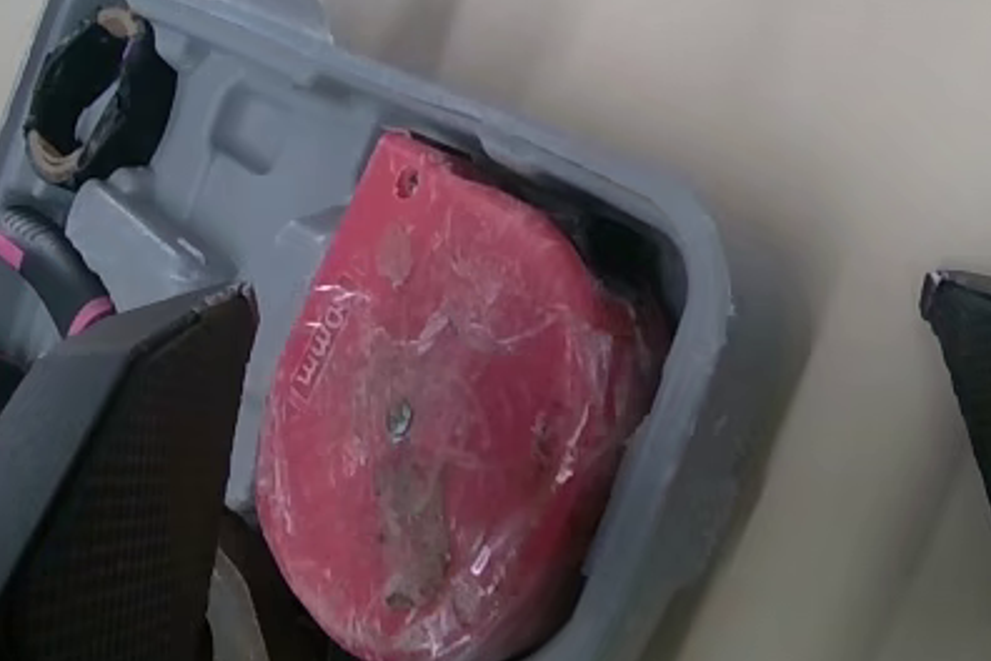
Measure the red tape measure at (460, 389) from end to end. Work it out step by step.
Real span ≈ 5.6 cm
Endpoints: (355, 654), (534, 205)
Span in pixels = √((534 - 355)² + (654 - 205)²) = 483 px
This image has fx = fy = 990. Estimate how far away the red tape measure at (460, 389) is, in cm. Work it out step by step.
Depth = focal length × real span / span in pixels = 990 × 5.6 / 483 = 11.5 cm
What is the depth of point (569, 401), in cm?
10.0
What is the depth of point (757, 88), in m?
0.118
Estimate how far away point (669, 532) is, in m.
0.099
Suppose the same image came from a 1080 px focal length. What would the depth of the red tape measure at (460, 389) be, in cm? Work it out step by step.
Depth = focal length × real span / span in pixels = 1080 × 5.6 / 483 = 12.5 cm
